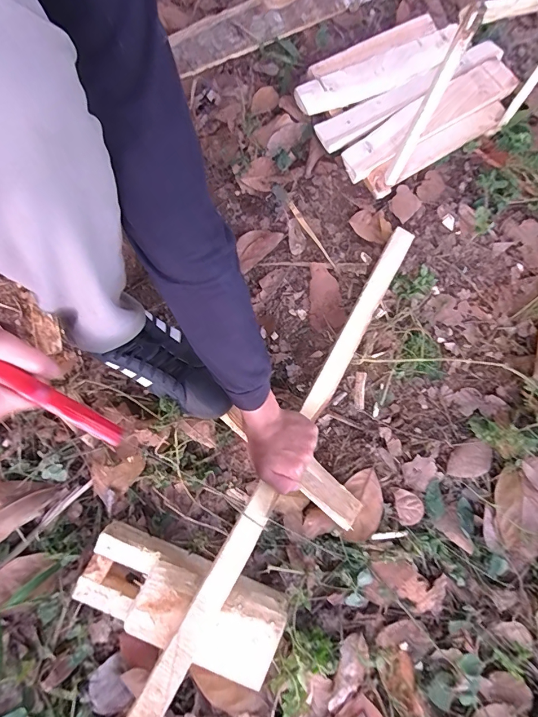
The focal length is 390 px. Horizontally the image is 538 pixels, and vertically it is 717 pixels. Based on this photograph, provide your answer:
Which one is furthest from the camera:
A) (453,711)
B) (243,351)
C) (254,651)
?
(453,711)

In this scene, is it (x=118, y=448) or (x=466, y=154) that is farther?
(x=466, y=154)

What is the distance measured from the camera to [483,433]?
58.3 cm

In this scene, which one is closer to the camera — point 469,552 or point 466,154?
point 469,552

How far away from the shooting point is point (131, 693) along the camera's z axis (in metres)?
0.521

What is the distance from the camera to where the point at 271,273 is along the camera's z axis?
66.2cm

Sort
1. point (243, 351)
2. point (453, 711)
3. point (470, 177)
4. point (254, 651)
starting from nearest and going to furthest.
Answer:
point (243, 351) < point (254, 651) < point (453, 711) < point (470, 177)

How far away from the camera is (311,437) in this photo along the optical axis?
0.529m

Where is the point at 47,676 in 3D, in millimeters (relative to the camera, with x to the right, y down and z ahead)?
(-284, 408, 502)

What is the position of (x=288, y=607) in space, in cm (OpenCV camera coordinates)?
(2.7, 33.9, 53.2)

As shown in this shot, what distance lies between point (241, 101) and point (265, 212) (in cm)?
20.2

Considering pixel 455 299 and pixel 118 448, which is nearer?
pixel 118 448

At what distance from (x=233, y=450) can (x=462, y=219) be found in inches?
22.15

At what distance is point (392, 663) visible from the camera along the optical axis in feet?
1.752

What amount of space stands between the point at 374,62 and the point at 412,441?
67.7cm

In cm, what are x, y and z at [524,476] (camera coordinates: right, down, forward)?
(37.4, 17.2, 57.1)

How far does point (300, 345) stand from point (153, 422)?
260mm

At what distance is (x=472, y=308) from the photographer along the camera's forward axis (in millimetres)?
670

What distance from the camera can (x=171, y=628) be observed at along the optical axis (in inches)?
18.96

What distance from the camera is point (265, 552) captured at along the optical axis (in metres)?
0.562

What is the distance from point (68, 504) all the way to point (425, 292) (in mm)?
649

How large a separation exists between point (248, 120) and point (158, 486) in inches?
24.50

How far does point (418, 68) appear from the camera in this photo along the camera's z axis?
71.8 cm
